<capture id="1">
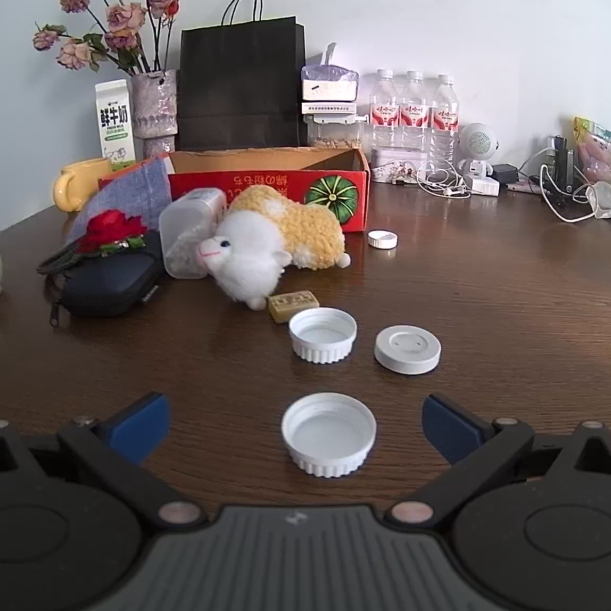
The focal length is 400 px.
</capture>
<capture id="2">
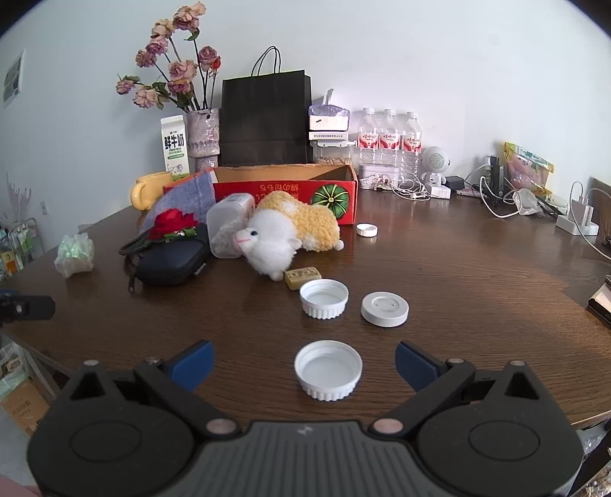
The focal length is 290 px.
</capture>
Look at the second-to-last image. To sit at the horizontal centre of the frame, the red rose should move right.
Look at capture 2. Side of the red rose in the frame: left.
